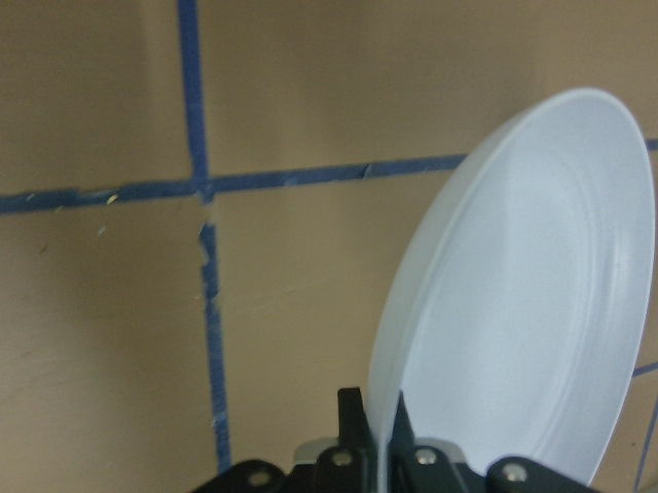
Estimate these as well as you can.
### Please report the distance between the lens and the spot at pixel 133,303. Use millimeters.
approximately 243 millimeters

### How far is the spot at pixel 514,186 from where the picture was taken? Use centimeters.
approximately 18.3 centimeters

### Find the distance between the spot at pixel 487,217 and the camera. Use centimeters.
approximately 18.3 centimeters

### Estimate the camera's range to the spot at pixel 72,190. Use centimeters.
approximately 21.8 centimeters

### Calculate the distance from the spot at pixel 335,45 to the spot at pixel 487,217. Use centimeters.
approximately 12.6 centimeters

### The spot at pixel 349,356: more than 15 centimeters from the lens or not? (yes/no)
yes

